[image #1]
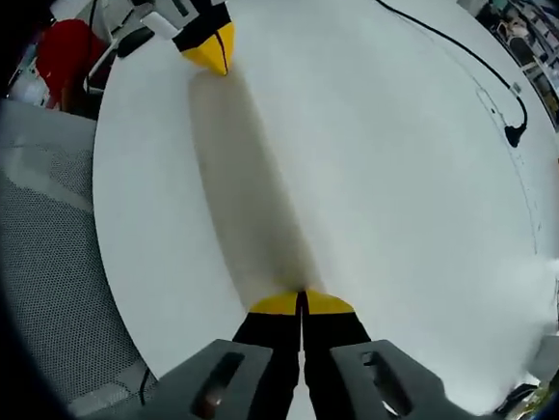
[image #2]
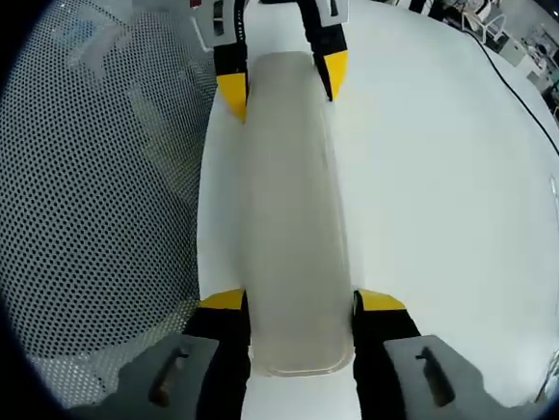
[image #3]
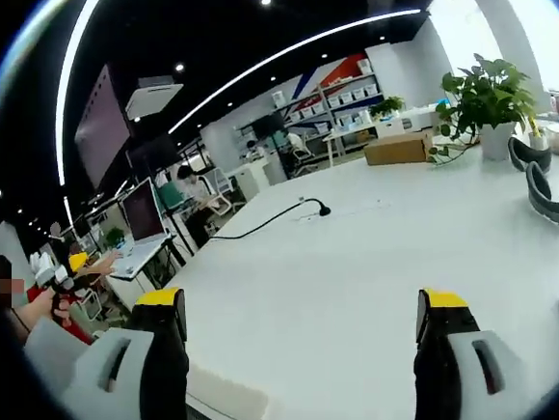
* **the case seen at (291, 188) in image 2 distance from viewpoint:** 4 inches
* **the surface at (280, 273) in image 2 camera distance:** 4 inches
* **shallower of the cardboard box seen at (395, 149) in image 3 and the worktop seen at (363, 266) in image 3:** The worktop
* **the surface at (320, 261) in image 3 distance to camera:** 17 inches
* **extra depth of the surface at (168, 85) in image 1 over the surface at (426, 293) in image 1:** 2 inches
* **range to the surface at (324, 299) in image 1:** 4 inches
